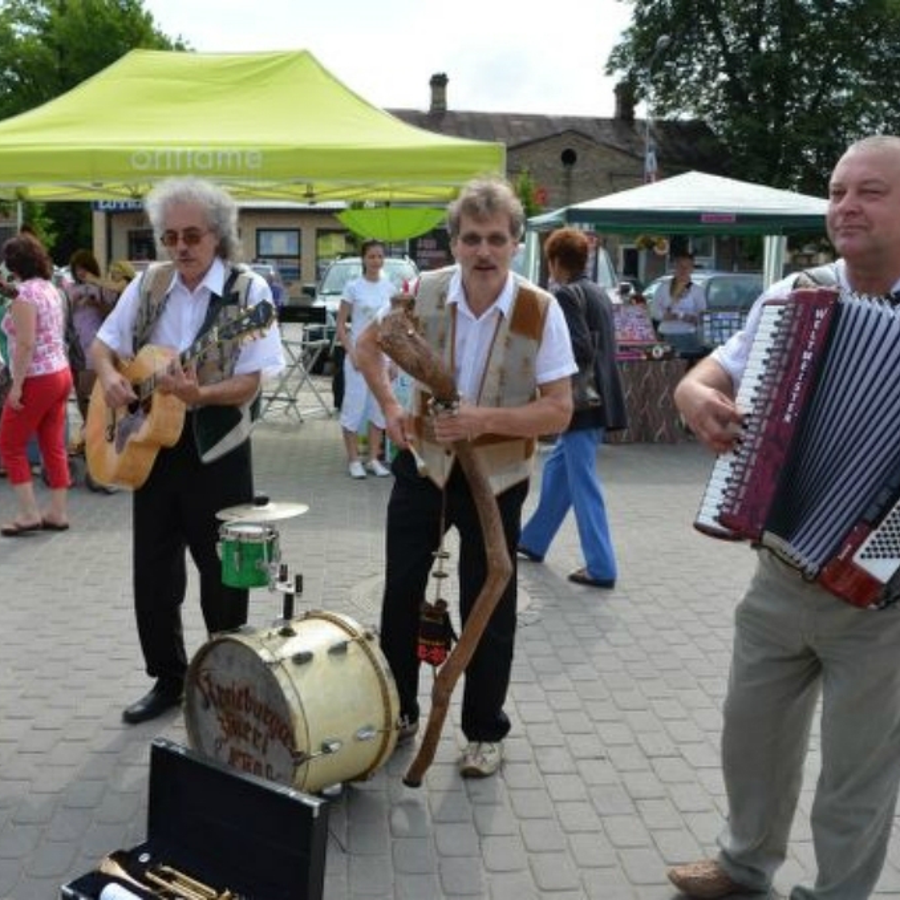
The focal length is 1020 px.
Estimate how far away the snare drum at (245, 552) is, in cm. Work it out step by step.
Endpoints: (248, 523), (248, 589)
Real size ≈ 21.6 cm
Size in pixels = 589 - 523 = 66 px
Depth = focal length · real size / size in pixels = 1020 · 21.6 / 66 = 333.8 cm
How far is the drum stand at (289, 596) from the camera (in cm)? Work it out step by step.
Endpoints: (287, 564), (287, 637)
Real size ≈ 23.7 cm
Size in pixels = 637 - 564 = 73 px
Depth = focal length · real size / size in pixels = 1020 · 23.7 / 73 = 331.2 cm
